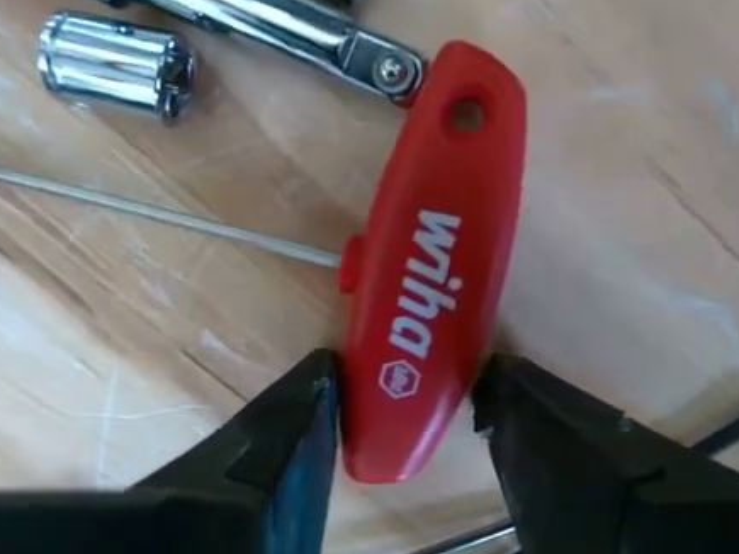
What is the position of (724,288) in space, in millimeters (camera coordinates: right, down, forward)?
(63, 2, 98)

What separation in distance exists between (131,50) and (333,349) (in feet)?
0.203

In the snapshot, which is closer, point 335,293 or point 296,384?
point 296,384

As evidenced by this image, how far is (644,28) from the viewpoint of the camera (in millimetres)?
90

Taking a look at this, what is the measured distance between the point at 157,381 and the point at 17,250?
0.122ft

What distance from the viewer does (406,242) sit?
0.089 m

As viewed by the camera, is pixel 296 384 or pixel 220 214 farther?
pixel 220 214

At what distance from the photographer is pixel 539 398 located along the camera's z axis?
0.084 metres

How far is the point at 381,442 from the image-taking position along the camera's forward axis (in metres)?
0.096

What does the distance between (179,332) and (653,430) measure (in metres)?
0.083

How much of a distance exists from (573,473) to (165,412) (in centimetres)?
7.8

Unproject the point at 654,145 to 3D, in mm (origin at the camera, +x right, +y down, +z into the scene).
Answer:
(49, -23, 94)

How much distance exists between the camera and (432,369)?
0.303 feet

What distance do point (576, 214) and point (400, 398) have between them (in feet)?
0.146

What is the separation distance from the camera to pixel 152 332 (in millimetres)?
108

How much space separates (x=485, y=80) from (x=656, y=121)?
33 millimetres

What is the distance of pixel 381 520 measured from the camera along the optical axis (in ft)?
0.369

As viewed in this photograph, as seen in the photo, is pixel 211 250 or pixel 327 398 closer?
pixel 327 398

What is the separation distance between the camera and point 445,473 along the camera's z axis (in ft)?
0.358

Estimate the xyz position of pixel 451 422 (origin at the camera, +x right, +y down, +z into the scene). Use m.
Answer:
(0.015, 0.026, 0.099)

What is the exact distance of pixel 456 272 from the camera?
89mm
